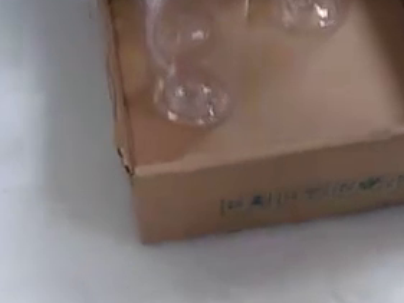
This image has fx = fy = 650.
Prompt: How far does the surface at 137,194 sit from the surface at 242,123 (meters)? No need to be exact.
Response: The straight-line distance between the surface at 242,123 and the surface at 137,194 is 0.07 m.

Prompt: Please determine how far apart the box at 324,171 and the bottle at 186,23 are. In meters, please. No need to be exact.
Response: The actual distance between the box at 324,171 and the bottle at 186,23 is close to 0.10 m.

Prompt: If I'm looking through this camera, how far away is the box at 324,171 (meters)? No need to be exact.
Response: From the viewpoint of this photo, the box at 324,171 is 0.25 m away.

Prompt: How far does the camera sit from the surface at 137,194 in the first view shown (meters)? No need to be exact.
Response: The depth of the surface at 137,194 in the first view shown is 0.24 m.

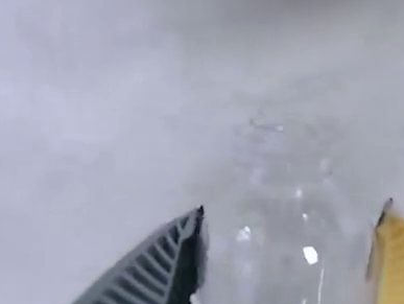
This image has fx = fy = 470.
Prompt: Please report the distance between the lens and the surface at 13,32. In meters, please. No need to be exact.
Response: The estimated depth of the surface at 13,32 from the camera is 0.14 m.

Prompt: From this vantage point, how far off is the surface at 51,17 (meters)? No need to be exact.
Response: Along the camera's viewing axis, the surface at 51,17 is 0.14 m out.

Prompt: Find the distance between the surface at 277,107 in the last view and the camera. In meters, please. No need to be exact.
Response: The distance between the camera and the surface at 277,107 in the last view comes out to 0.14 m.

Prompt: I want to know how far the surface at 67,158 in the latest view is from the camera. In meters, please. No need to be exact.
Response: The surface at 67,158 in the latest view lies at roughly 0.15 m from the camera.

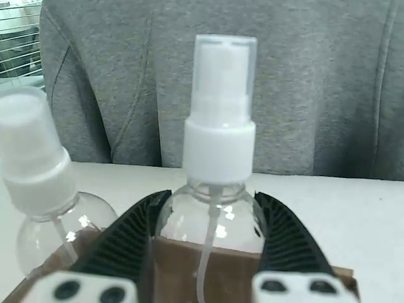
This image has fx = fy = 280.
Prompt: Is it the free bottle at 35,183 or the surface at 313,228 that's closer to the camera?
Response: The nearer to the camera, of the free bottle at 35,183 and the surface at 313,228, is the free bottle at 35,183.

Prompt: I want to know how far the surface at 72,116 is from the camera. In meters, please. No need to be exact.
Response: Along the camera's viewing axis, the surface at 72,116 is 0.38 m out.

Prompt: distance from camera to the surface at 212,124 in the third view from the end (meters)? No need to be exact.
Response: In camera coordinates, the surface at 212,124 in the third view from the end has a depth of 0.29 m.

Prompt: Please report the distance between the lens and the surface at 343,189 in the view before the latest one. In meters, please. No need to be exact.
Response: The surface at 343,189 in the view before the latest one has a depth from the camera of 0.14 m.

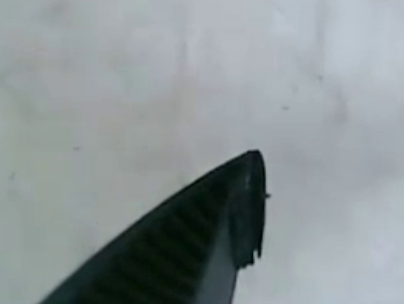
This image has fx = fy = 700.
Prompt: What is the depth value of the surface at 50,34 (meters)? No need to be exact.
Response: The camera sees the surface at 50,34 at a depth of 0.19 m.

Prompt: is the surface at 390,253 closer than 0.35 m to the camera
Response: yes

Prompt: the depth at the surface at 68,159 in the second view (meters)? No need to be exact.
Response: Seen from the camera, the surface at 68,159 in the second view lies at a depth of 0.15 m.

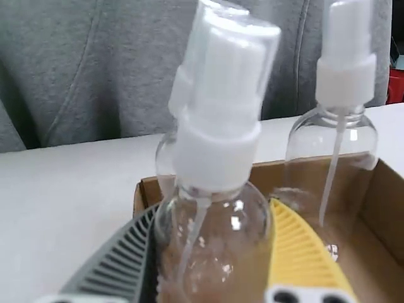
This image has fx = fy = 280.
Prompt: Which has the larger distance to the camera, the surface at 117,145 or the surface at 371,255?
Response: Given the surface at 117,145 and the surface at 371,255, the farther one from the lens is the surface at 117,145.

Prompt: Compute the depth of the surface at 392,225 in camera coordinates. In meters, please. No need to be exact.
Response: Measured from the camera, the surface at 392,225 is 0.18 m away.

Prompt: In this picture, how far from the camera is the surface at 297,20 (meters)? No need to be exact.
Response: The camera sees the surface at 297,20 at a depth of 0.31 m.

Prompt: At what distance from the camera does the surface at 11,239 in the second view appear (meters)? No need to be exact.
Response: The depth at the surface at 11,239 in the second view is 0.15 m.

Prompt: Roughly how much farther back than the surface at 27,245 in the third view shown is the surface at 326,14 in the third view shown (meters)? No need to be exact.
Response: The depth of the surface at 326,14 in the third view shown exceeds that of the surface at 27,245 in the third view shown by 0.11 m.

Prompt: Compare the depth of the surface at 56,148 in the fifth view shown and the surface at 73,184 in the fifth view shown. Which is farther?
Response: Of the surface at 56,148 in the fifth view shown and the surface at 73,184 in the fifth view shown, the one farther from the camera is the surface at 56,148 in the fifth view shown.

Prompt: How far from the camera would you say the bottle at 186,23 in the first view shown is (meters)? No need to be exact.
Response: The depth at the bottle at 186,23 in the first view shown is 0.30 m.

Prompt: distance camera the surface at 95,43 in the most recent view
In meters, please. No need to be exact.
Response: Relative to the camera, the surface at 95,43 in the most recent view sits at a depth of 0.29 m.

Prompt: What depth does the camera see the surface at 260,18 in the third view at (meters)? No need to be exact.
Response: In camera coordinates, the surface at 260,18 in the third view has a depth of 0.23 m.

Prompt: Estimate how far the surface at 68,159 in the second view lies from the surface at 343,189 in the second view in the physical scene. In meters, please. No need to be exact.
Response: Between the surface at 343,189 in the second view and the surface at 68,159 in the second view, the distance is 0.08 m.

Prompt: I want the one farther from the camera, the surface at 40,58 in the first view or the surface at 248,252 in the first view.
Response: Of the surface at 40,58 in the first view and the surface at 248,252 in the first view, the one sitting further away is the surface at 40,58 in the first view.

